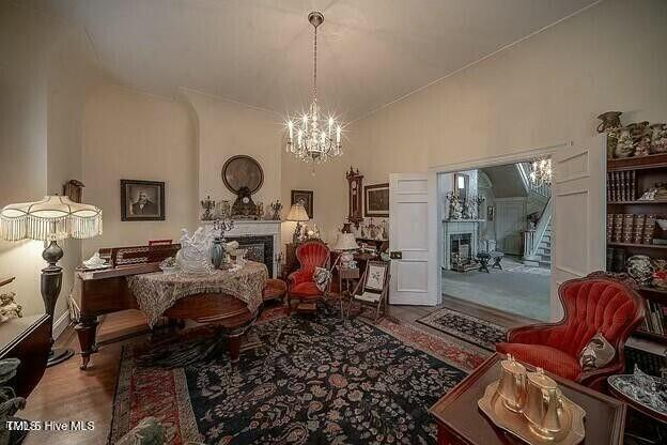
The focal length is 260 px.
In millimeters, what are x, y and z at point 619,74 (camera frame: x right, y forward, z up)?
(2857, 2561, 1479)

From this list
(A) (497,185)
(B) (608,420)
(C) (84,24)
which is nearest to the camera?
(B) (608,420)

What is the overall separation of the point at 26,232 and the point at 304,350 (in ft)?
8.98

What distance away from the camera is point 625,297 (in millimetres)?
1834

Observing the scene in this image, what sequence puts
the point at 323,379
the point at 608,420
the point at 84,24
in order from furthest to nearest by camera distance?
1. the point at 84,24
2. the point at 323,379
3. the point at 608,420

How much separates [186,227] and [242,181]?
1395mm

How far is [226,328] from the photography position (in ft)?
8.05

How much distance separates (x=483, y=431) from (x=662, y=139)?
113 inches

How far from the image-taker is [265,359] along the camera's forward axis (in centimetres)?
262

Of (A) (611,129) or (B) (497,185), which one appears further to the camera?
(B) (497,185)

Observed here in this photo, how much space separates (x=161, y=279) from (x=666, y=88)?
4.79 metres

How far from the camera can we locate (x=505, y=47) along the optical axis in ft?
11.0

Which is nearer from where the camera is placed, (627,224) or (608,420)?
(608,420)

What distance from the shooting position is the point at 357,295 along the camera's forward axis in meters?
3.93

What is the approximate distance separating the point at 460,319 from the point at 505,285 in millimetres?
2773

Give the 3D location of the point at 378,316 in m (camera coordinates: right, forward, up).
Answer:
(0.67, 3.76, -1.37)

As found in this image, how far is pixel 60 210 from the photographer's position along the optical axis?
7.48 feet

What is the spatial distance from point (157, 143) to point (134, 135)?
1.15 ft

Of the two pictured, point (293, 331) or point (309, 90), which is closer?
point (293, 331)

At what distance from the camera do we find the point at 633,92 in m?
2.48

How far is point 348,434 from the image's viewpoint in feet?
5.73

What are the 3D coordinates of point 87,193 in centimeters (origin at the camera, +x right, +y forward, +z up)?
(-401, 417, 48)

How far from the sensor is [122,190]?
4426 mm
